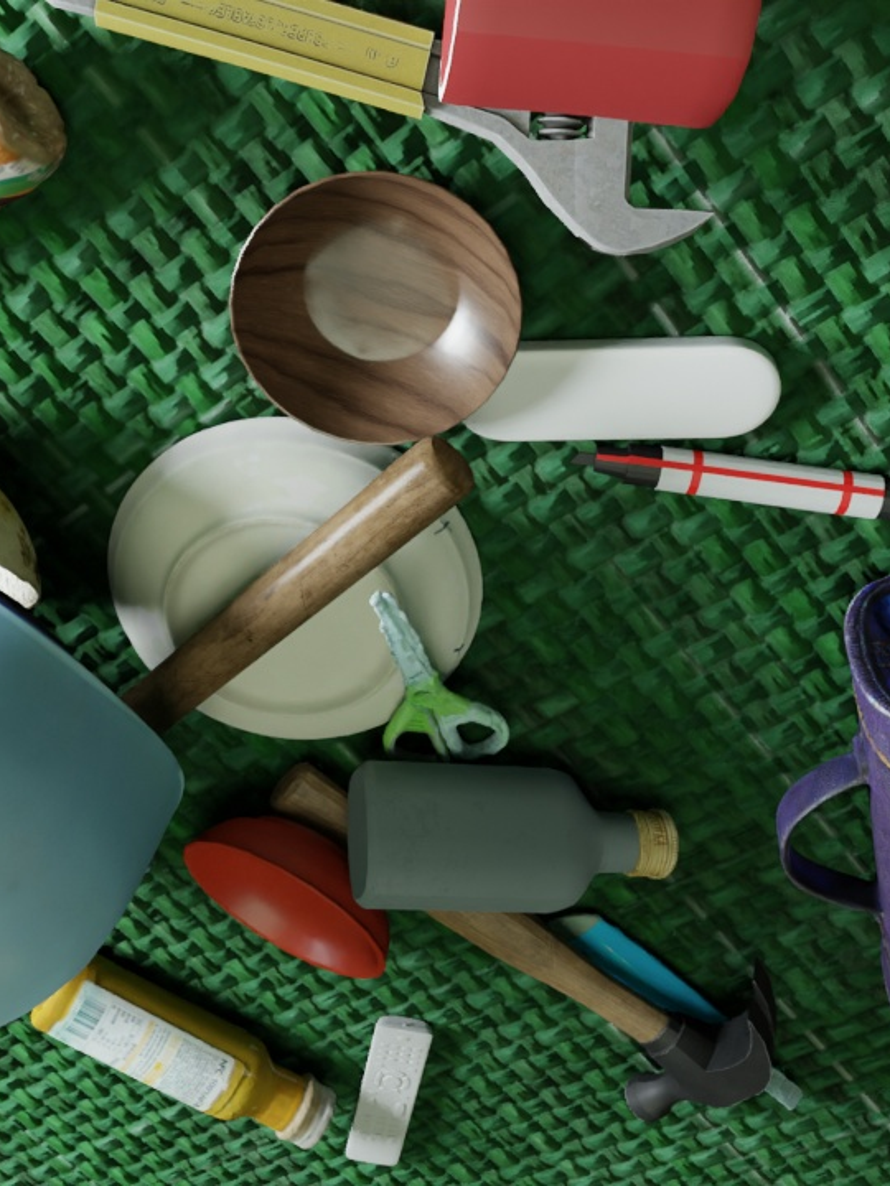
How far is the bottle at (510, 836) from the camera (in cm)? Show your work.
Edges: (345, 834), (676, 847)
True size parallel to the image plane ≈ 16.5 cm
Size in the image = √((676 − 345)² + (847 − 834)²) = 331 px
Focal length ≈ 1510 px
Distance = focal length × true size / size in the image = 1510 × 16.5 / 331 = 75.3 cm
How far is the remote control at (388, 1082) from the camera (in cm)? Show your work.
Edges: (407, 1017), (367, 1163)
True size parallel to the image plane ≈ 9.3 cm
Size in the image = √((407 − 367)² + (1163 − 1017)²) = 151 px
Distance = focal length × true size / size in the image = 1510 × 9.3 / 151 = 93.0 cm
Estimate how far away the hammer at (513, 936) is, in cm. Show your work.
Edges: (271, 802), (775, 1025)
True size parallel to the image plane ≈ 29.4 cm
Size in the image = √((775 − 271)² + (1025 − 802)²) = 551 px
Distance = focal length × true size / size in the image = 1510 × 29.4 / 551 = 80.6 cm
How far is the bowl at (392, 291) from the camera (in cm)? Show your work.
Edges: (228, 307), (522, 307)
True size parallel to the image plane ≈ 12.2 cm
Size in the image = 522 − 228 = 294 px
Distance = focal length × true size / size in the image = 1510 × 12.2 / 294 = 62.7 cm
